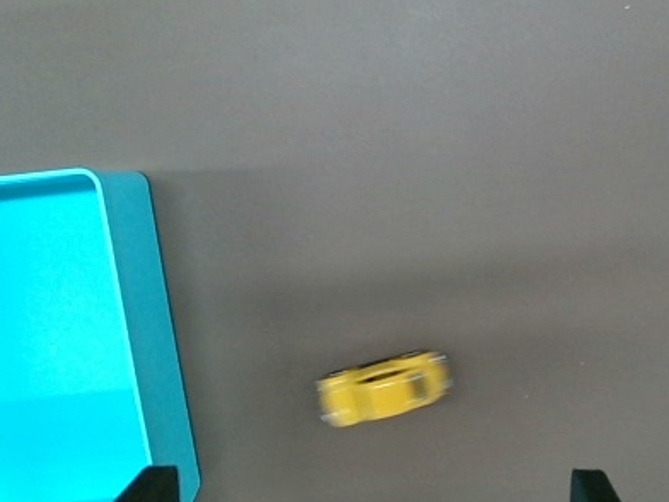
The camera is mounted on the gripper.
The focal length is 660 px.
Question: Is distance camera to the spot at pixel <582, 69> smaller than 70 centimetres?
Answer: yep

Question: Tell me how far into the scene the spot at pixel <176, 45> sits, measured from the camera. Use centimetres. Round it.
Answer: about 57 centimetres

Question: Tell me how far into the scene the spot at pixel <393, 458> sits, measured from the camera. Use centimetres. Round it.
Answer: about 62 centimetres

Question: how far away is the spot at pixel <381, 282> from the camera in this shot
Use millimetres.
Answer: about 586 millimetres

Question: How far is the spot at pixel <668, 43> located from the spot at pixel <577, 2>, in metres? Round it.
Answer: about 0.08 metres

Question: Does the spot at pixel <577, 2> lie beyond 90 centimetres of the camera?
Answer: nope

